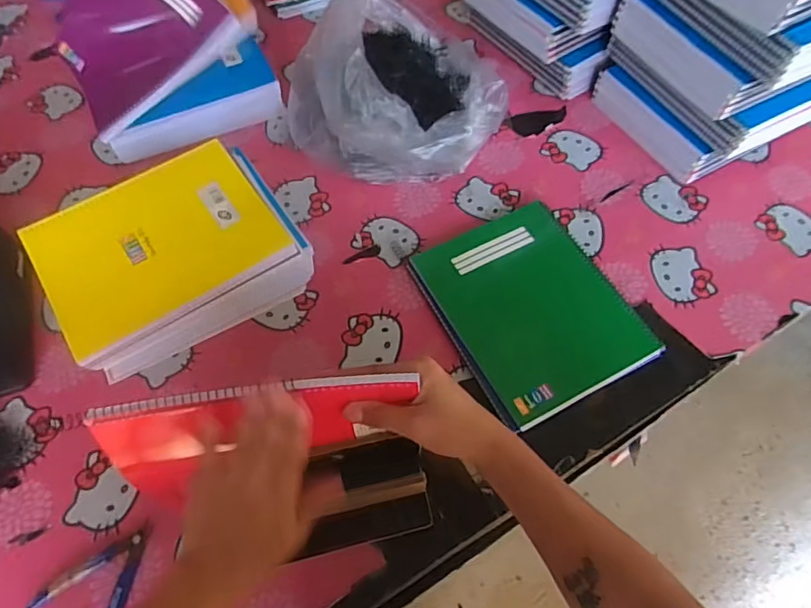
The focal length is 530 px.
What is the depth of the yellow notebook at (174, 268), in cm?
60.4
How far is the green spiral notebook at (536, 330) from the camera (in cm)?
64.7
